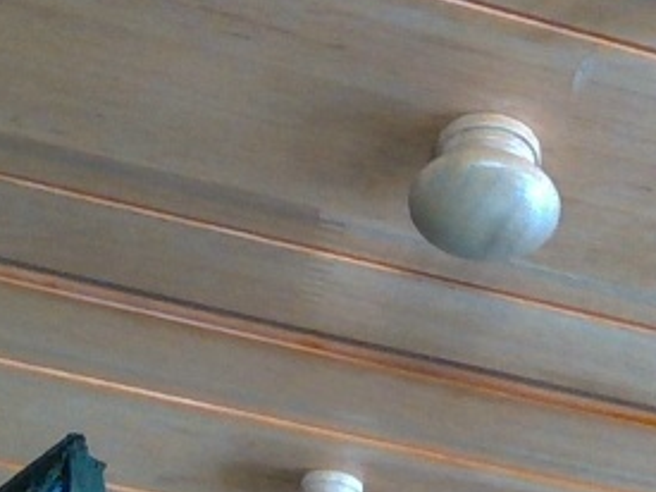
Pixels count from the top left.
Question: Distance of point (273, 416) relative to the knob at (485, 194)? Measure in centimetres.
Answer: 12.8 centimetres

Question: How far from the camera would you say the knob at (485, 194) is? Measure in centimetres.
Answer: 15.3 centimetres

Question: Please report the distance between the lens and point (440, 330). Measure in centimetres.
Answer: 21.6 centimetres

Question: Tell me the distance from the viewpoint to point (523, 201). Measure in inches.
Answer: 6.0 inches

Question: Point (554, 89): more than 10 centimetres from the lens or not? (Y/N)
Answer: Y

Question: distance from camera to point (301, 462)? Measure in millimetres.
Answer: 279 millimetres

